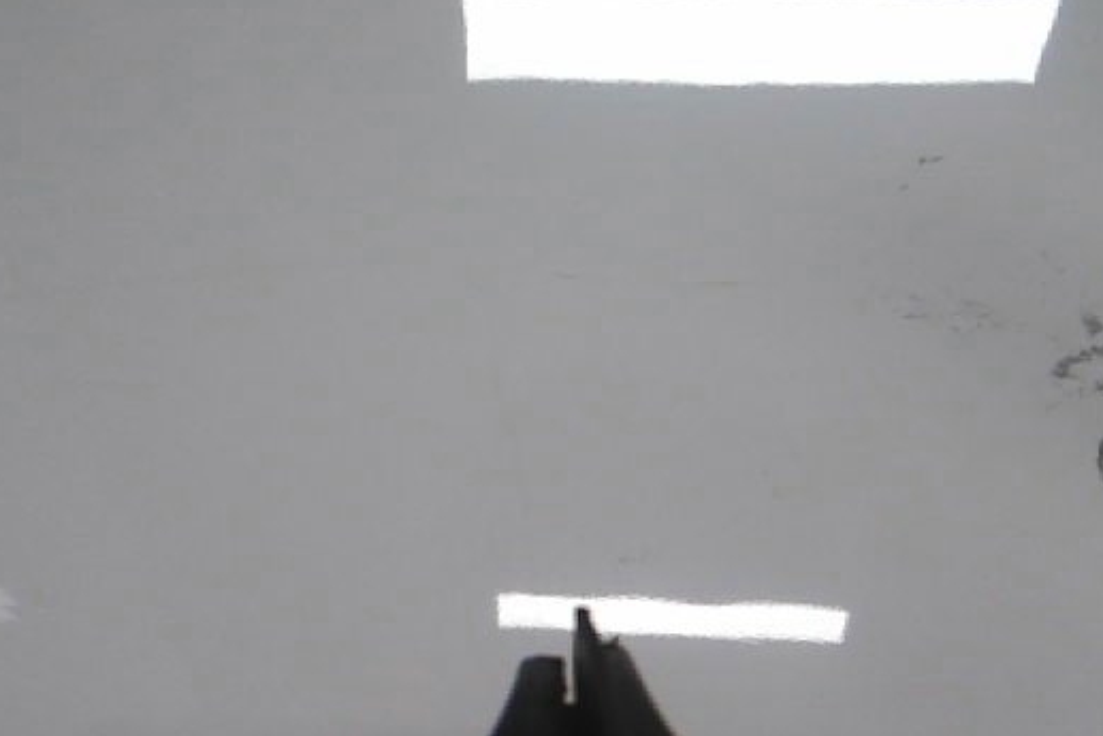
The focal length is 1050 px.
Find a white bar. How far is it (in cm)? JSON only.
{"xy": [745, 37], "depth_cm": 38.1}
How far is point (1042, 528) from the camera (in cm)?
34.7
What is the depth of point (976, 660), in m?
0.338
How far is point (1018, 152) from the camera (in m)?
0.373
